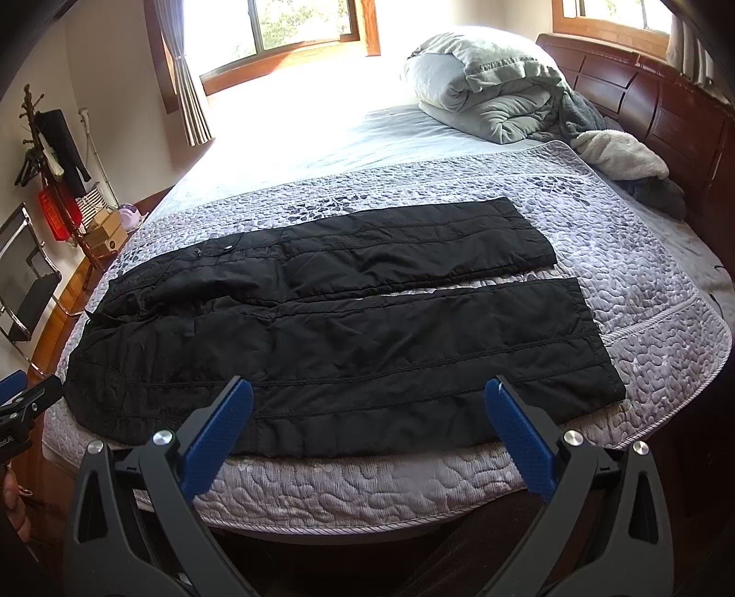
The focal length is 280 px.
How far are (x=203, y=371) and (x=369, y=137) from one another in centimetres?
97.5

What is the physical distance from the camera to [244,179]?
0.808 m

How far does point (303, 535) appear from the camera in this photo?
0.211 m

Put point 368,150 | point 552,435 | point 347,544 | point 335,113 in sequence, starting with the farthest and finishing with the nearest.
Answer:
point 335,113
point 368,150
point 347,544
point 552,435

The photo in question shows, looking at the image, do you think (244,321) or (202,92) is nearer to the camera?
(244,321)

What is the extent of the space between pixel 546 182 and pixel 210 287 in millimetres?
775

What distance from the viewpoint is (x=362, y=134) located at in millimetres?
962

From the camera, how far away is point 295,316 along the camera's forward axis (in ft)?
1.191

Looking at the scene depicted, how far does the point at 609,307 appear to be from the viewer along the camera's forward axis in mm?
314

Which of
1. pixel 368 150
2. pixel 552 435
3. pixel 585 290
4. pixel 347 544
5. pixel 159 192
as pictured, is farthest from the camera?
pixel 159 192

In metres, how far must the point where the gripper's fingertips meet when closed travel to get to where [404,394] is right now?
0.173

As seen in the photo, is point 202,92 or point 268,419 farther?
point 202,92

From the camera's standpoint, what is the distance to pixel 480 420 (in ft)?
0.835

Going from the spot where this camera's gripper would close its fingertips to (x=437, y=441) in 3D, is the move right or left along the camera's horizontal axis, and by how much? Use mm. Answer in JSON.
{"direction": "right", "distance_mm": 66}

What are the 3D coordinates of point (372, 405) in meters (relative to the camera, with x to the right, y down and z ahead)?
(0.004, 0.108, 0.284)

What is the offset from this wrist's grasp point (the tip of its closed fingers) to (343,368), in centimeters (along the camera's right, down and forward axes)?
(-3.0, 3.8, 18.8)

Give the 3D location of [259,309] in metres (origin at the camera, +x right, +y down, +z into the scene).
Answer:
(-0.154, 0.009, 0.376)

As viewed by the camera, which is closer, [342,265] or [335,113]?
[342,265]

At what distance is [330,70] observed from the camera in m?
1.432

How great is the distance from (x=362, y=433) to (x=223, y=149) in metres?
1.526

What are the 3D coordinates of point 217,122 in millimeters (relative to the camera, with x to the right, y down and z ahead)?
(-1136, -1347, 1561)

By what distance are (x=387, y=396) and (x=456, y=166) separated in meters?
0.631

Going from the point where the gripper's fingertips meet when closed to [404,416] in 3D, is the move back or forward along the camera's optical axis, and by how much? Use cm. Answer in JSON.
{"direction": "forward", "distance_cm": 14.2}

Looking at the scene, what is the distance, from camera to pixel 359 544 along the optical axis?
0.707 feet

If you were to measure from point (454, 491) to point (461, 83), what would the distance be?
1084mm

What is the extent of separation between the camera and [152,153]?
1.574 metres

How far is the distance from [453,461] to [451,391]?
76mm
